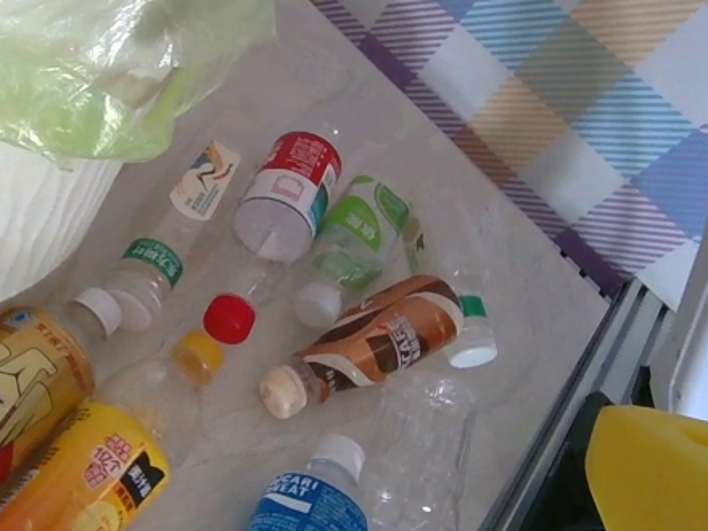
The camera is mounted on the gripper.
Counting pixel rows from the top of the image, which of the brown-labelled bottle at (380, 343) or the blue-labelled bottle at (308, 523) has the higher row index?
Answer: the blue-labelled bottle
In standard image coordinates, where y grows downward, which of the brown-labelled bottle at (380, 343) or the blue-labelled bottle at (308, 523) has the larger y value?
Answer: the blue-labelled bottle
